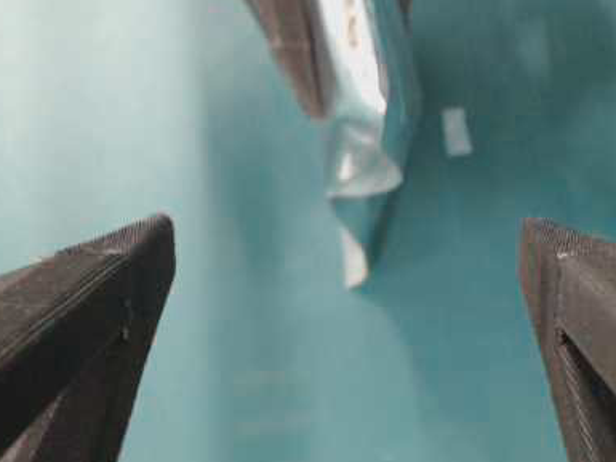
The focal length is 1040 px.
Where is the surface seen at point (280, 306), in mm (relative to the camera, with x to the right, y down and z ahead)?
(-10, 27, 380)

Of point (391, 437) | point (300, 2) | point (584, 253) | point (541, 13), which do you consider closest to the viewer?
point (584, 253)

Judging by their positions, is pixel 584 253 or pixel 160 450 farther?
pixel 160 450

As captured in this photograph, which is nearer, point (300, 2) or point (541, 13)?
point (300, 2)

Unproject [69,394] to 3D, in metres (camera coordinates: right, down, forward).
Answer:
(-0.029, 0.020, 0.130)

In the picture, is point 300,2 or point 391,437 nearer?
point 300,2

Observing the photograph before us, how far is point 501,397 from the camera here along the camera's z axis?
368 mm

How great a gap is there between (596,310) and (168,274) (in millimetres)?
68

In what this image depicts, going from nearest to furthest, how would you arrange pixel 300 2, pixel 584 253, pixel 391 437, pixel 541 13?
pixel 584 253 < pixel 300 2 < pixel 391 437 < pixel 541 13

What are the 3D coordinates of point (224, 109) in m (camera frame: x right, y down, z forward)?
(-0.032, -0.047, 0.401)

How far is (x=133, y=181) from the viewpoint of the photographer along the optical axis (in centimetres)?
39.5

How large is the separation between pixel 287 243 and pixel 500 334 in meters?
0.085

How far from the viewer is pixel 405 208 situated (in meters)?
0.388

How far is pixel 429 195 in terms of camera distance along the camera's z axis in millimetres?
389

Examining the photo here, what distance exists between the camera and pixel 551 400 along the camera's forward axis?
367 millimetres

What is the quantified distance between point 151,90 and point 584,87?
0.551 ft

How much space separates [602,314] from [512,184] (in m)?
0.282

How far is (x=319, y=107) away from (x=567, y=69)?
117 millimetres

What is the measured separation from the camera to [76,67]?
409 millimetres

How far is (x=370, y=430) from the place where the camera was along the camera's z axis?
367 mm

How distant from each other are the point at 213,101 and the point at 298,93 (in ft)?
0.235

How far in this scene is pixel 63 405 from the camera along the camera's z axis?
0.425 ft

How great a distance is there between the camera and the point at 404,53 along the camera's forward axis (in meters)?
0.279
